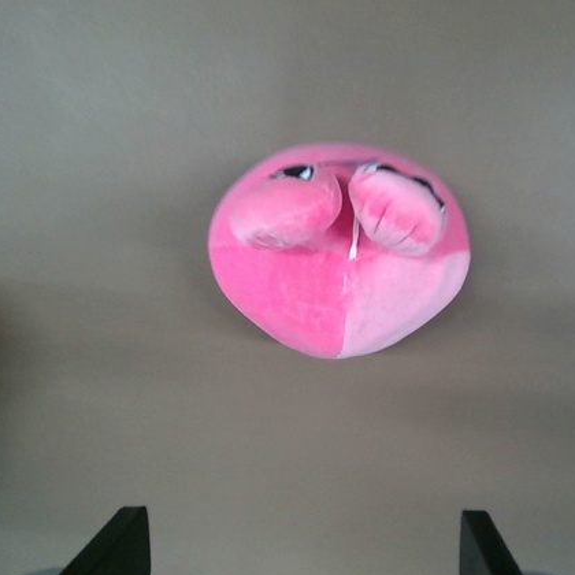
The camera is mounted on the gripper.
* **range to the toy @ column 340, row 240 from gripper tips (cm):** 18.0
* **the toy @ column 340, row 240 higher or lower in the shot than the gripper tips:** higher
